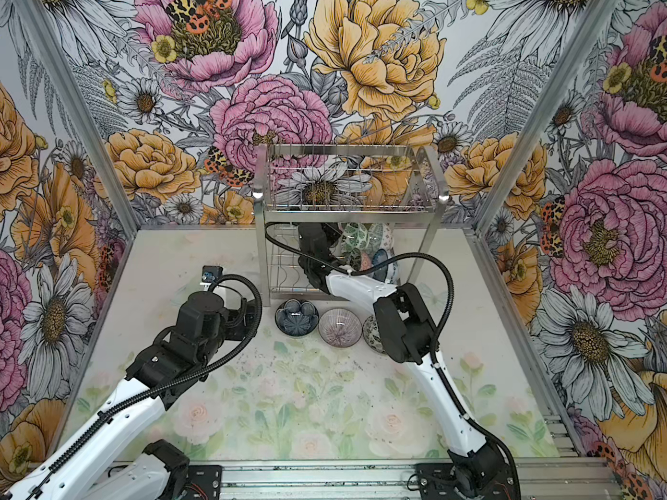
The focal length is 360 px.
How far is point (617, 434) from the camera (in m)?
0.78
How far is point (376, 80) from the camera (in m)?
0.91
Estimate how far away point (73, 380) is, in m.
0.93
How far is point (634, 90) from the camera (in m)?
0.72
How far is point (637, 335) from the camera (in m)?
0.72
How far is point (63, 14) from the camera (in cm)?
78.3
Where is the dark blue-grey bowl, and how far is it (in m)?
(295, 317), 0.994 m
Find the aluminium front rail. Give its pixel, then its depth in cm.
(322, 484), 76.7 cm
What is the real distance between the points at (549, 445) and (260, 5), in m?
1.16
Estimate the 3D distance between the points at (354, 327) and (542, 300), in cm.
51.9
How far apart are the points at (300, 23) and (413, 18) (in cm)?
25.3
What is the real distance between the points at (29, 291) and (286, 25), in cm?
80.5
